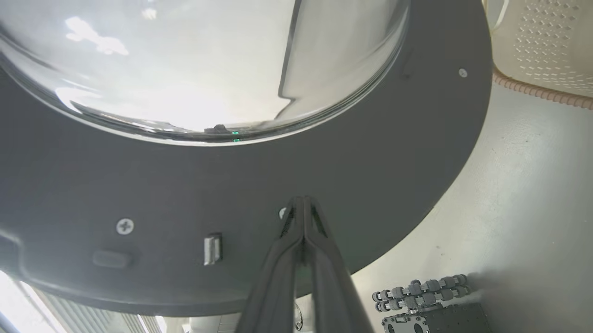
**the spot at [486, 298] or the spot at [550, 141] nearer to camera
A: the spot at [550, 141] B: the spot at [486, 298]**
A

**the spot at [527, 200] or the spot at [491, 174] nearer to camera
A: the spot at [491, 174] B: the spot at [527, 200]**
B

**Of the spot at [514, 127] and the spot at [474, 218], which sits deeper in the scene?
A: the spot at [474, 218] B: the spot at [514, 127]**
A

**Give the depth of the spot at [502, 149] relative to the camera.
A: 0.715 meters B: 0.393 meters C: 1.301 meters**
B

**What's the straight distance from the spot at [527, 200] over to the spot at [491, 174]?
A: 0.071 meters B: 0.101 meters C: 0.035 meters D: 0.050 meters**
A

